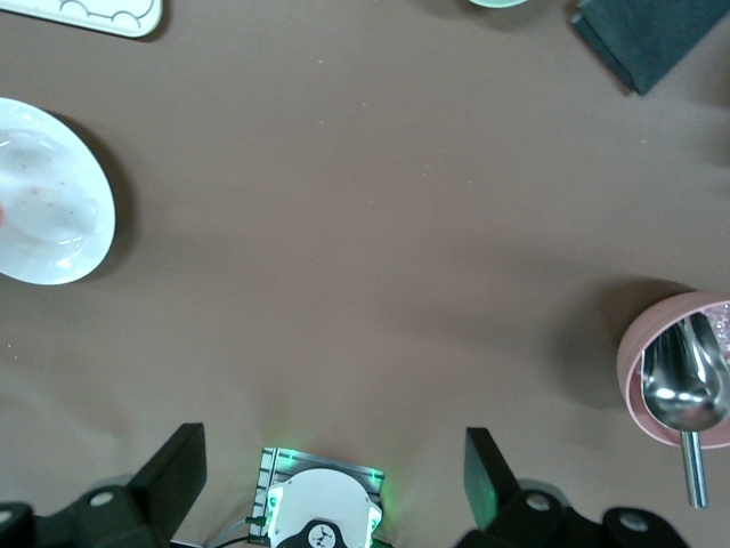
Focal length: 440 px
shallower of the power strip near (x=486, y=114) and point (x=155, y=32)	Not in this picture
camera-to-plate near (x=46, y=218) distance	564 mm
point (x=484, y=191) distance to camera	525 mm
